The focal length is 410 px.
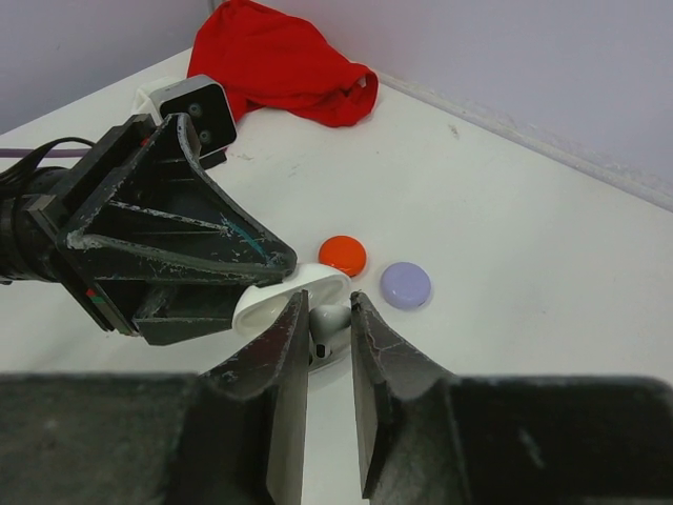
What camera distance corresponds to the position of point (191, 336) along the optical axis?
178 mm

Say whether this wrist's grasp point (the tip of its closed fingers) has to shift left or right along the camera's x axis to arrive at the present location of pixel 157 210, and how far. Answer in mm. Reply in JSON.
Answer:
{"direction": "left", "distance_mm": 70}

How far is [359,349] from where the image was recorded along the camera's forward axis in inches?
3.80

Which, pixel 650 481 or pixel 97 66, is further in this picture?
pixel 97 66

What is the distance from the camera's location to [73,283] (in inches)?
6.41

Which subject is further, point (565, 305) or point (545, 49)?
point (545, 49)

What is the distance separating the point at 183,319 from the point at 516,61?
1.709ft

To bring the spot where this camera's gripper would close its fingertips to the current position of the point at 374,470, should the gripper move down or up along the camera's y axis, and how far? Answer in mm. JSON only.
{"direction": "down", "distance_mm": 20}

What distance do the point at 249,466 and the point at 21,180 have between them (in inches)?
7.98

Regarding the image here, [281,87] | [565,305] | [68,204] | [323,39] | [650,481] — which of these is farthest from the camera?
[323,39]

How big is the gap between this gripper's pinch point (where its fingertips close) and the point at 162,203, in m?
0.091

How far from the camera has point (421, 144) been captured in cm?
55.9

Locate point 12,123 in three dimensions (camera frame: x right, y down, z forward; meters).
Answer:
(-0.452, -0.181, 0.566)

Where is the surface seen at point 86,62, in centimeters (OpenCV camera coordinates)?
(-37.0, -28.4, 60.2)

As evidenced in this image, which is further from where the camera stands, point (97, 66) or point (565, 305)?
point (97, 66)

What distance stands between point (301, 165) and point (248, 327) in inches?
15.38

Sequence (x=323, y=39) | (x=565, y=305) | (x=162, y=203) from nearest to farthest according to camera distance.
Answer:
(x=162, y=203) → (x=565, y=305) → (x=323, y=39)

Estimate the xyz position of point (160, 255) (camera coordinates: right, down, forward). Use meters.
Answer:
(-0.064, 0.000, 0.149)

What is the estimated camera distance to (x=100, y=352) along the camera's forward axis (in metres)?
0.352

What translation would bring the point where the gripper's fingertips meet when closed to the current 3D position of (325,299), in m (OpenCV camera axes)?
(-0.002, 0.001, 0.010)

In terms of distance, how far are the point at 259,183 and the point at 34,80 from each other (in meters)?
0.367

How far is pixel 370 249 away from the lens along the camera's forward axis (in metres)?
0.441

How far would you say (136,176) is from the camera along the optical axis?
6.93 inches

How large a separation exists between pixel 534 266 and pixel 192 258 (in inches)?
15.50

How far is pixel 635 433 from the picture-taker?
0.103 feet

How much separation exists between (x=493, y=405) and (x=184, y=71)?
2.335ft

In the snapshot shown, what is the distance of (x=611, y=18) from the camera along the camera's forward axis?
0.426 meters
